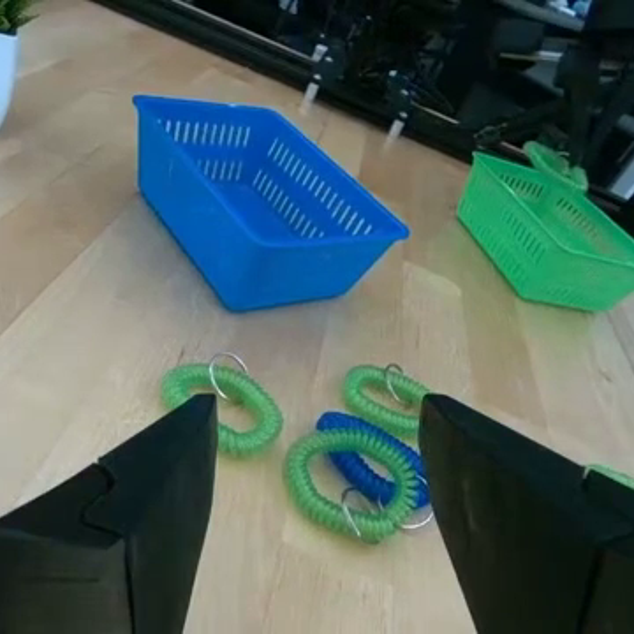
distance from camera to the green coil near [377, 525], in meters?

Somewhere near 0.241 meters.

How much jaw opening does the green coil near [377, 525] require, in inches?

I'd say 2.4 inches.

